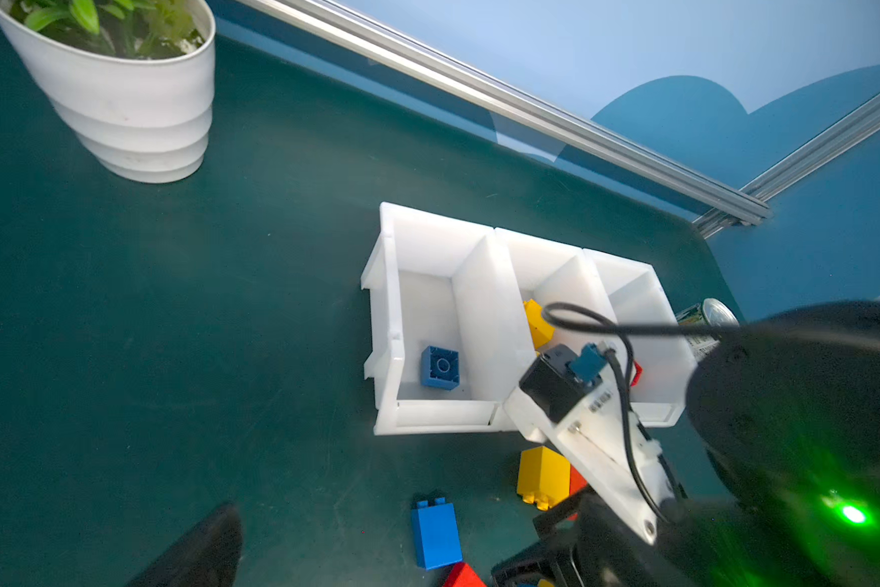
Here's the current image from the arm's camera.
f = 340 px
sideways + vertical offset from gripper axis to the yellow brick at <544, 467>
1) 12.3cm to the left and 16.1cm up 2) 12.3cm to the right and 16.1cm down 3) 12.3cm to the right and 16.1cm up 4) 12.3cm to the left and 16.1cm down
2)
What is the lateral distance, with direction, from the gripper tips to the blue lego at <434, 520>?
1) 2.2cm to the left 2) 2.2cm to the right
2)
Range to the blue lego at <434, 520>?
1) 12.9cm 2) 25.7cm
2)
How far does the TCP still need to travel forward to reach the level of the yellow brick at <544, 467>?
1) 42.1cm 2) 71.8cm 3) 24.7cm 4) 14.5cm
4)
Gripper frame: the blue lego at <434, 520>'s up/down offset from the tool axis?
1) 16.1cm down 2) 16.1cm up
1)
